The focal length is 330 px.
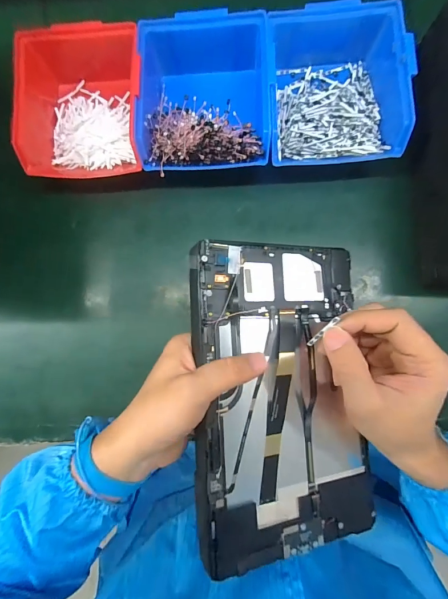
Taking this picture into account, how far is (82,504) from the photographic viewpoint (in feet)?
0.820

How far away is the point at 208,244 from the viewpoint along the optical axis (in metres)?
0.251

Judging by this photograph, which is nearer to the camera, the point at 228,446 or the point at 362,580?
the point at 228,446

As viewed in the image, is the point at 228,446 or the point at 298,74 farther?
the point at 298,74

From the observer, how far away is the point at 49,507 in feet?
0.782

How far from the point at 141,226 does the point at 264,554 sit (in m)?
0.305

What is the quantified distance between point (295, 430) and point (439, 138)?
288 mm

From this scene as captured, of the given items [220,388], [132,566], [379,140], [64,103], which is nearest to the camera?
[220,388]

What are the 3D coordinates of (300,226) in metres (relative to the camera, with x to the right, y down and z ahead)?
(0.080, -0.076, 0.340)

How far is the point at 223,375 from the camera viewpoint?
228 millimetres

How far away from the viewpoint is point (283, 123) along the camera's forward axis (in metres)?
0.333

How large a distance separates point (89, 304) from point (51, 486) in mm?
168

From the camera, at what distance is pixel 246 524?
0.241 metres

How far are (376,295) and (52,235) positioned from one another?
0.341 meters

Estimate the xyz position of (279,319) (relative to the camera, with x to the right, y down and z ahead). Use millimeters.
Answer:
(46, 17, 271)

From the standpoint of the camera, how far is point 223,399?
9.66 inches

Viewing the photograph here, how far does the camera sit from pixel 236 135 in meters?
0.305

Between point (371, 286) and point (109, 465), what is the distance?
283mm

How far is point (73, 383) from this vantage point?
13.17 inches

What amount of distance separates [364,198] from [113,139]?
0.269m

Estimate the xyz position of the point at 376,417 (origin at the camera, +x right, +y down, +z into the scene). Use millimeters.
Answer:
(107, 83, 236)

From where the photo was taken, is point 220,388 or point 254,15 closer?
point 220,388

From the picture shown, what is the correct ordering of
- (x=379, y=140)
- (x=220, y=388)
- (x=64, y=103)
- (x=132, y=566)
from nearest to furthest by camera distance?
(x=220, y=388)
(x=132, y=566)
(x=379, y=140)
(x=64, y=103)
